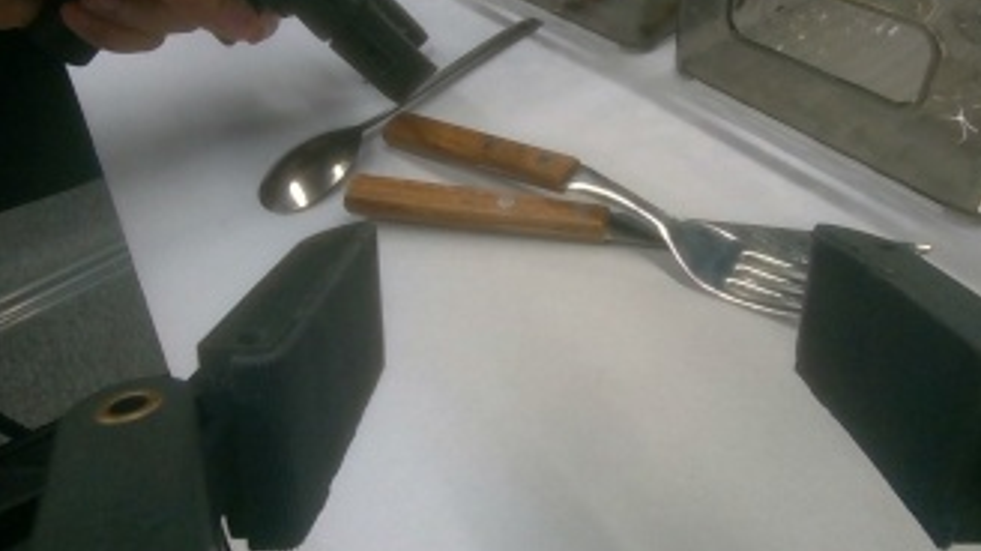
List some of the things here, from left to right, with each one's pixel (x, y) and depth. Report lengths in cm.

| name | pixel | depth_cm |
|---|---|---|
| silver metal spoon | [318, 166] | 27.5 |
| wooden handle fork | [414, 133] | 27.3 |

